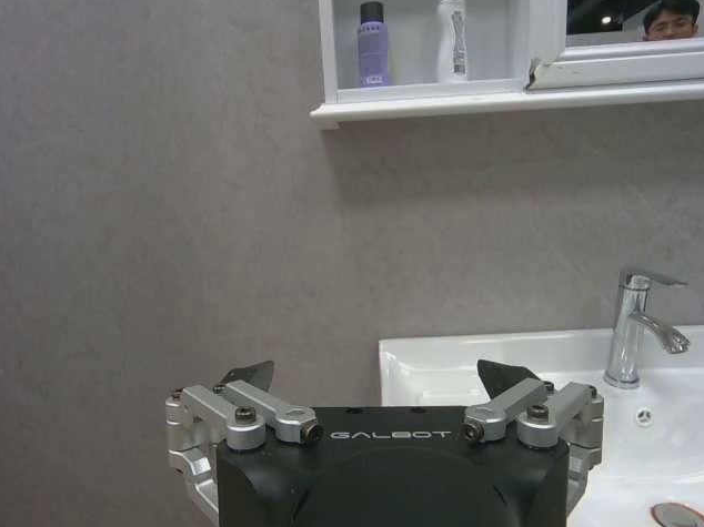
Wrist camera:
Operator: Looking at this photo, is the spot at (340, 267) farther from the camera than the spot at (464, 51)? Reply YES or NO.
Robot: YES
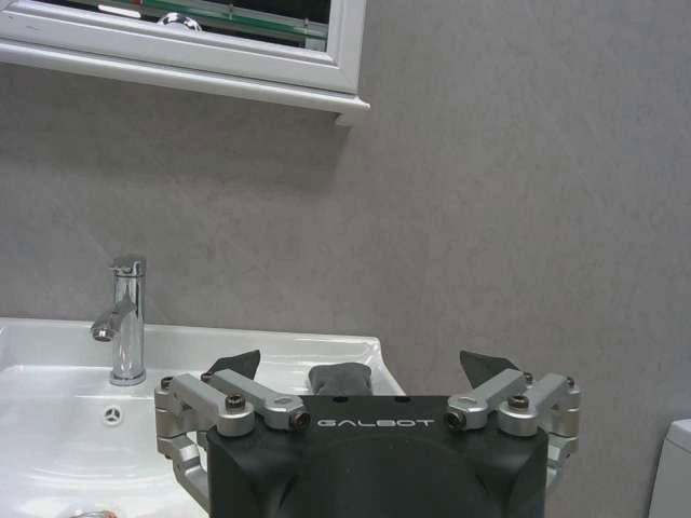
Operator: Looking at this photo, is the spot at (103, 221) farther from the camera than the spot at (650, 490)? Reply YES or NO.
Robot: NO
